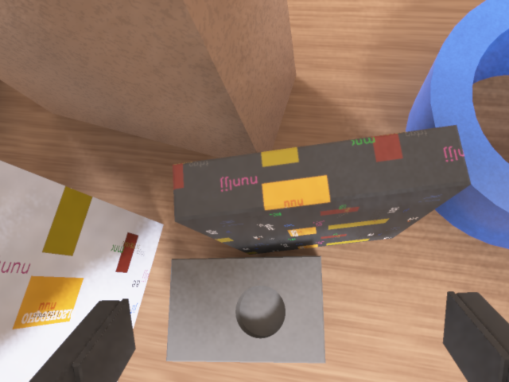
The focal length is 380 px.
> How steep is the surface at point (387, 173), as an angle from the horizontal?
~0°.
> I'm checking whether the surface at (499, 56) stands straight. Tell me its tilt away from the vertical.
~0°.
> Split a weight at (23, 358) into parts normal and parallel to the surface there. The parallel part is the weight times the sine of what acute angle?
~90°.
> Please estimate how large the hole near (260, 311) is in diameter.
~2cm.
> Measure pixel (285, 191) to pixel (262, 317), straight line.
~8cm.
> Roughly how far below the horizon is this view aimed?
~73°.
